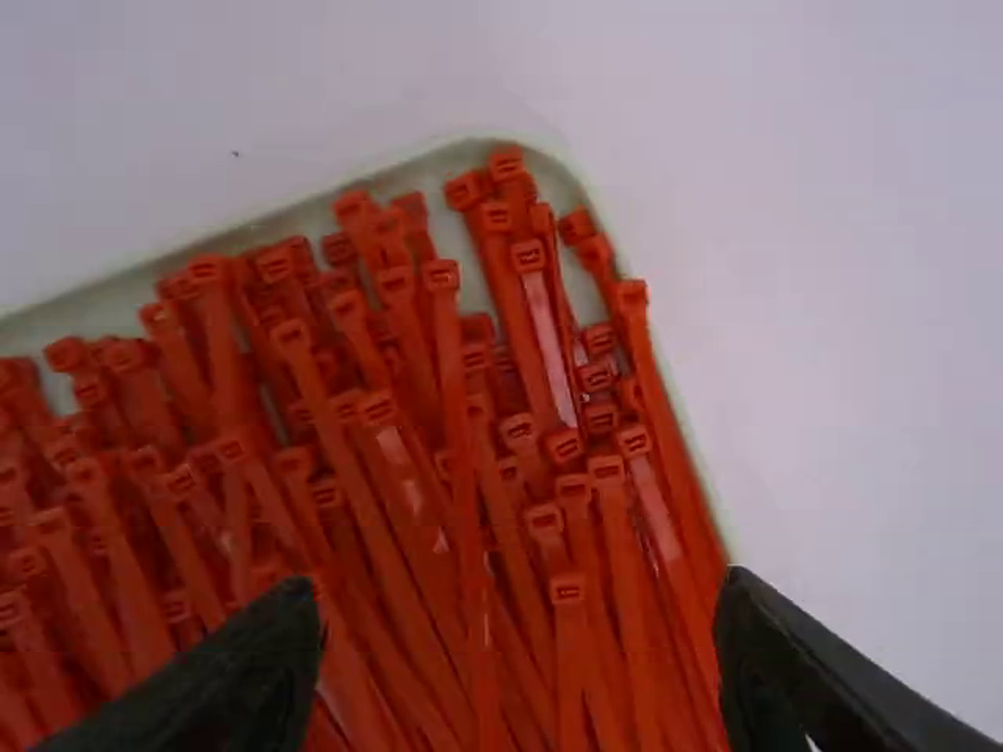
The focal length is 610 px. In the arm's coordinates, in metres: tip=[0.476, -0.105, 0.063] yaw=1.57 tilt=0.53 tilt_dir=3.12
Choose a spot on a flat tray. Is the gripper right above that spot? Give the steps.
Flat tray: pixel (94, 296)
Where the gripper would land: (514, 531)
Offset right in the picture ≈ -0.113 m
Offset up in the picture ≈ 0.063 m
Picture right, in the arm's axes = (cos(yaw), sin(yaw)) = (cos(1.57), sin(1.57)) = (0.001, 1.000)
Picture up, in the arm's axes = (-sin(yaw), cos(yaw)) = (-1.000, 0.001)
Move = offset right * picture right + offset up * picture up = -0.113 * (0.001, 1.000) + 0.063 * (-1.000, 0.001) = (-0.063, -0.113) m
Goal = tip + move = (0.476, -0.105) + (-0.063, -0.113) = (0.413, -0.218) m
Distance to move = sqrt((-0.063)^2 + (-0.113)^2) = 0.129 m
Lined up (within 0.02 m)? 0.129 >= 0.02, so no
